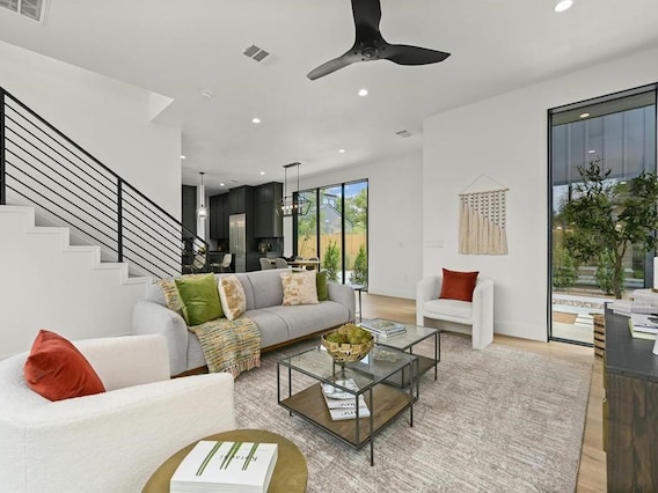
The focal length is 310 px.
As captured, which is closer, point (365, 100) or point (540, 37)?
point (540, 37)

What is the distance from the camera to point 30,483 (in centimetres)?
87

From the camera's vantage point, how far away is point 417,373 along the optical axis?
2.26 meters

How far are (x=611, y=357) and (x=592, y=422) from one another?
1313 mm

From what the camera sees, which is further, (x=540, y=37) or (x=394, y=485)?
(x=540, y=37)

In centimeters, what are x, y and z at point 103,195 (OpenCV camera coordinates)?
(-312, -71, 423)

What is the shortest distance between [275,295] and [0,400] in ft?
9.45

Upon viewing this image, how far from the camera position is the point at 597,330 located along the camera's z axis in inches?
128

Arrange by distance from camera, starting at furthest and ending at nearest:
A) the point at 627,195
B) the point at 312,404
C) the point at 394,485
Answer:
1. the point at 627,195
2. the point at 312,404
3. the point at 394,485

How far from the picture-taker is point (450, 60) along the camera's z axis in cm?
326

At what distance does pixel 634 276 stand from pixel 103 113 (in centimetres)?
692

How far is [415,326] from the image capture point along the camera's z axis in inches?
117

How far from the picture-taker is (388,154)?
6571mm

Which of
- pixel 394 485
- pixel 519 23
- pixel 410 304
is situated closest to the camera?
pixel 394 485

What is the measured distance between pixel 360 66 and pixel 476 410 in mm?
3378

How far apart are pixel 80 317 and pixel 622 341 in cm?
447

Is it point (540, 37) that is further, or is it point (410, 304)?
point (410, 304)

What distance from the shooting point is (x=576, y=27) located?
2793 millimetres

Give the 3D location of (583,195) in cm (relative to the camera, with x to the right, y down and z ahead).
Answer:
(281, -57, 351)

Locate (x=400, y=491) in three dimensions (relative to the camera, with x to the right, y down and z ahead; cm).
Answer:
(34, 118, 151)

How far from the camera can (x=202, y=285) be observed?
2.99m

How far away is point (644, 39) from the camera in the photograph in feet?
9.93

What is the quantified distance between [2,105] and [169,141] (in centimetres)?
208
